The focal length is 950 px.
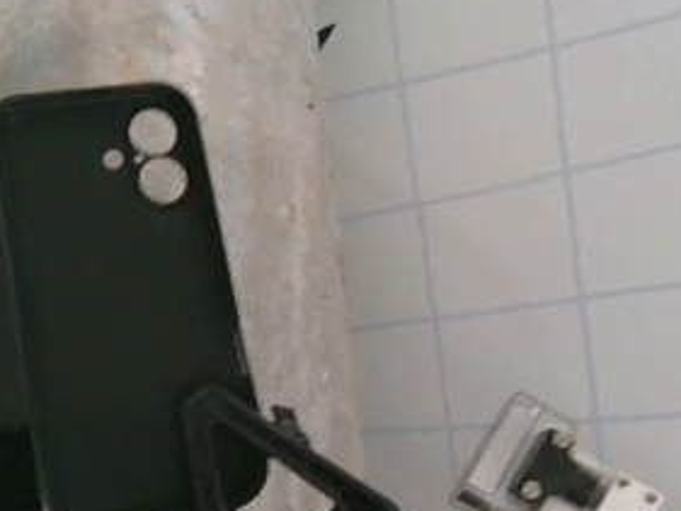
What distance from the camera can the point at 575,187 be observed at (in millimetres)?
553

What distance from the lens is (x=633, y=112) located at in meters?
0.542

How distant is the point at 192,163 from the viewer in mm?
342

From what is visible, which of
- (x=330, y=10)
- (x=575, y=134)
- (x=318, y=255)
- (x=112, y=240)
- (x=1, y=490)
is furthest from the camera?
(x=330, y=10)

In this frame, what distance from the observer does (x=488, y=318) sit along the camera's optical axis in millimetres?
571

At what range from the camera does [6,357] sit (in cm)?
29.1

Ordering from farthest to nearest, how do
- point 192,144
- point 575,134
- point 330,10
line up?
point 330,10 → point 575,134 → point 192,144

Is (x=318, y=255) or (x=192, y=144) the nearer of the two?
(x=192, y=144)

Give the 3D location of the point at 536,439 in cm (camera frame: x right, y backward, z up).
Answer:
(6.1, -29.7, -5.7)

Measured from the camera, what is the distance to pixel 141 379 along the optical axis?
31.6cm

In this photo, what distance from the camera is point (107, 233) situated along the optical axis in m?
0.323

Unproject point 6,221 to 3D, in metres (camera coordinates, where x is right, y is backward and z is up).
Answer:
(-0.109, -0.306, 0.011)

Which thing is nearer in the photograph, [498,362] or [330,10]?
[498,362]

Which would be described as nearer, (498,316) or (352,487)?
(352,487)

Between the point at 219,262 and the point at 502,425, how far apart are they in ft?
0.368

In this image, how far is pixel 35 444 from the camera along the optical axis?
297mm

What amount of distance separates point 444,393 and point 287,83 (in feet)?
0.680

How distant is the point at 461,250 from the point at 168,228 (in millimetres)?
282

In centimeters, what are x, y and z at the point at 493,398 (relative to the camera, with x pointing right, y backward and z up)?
(9.0, -56.6, -8.5)

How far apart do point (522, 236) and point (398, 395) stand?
12.3 cm

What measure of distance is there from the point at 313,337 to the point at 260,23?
163 millimetres

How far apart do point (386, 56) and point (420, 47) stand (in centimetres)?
2.3

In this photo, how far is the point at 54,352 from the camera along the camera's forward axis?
0.306 meters
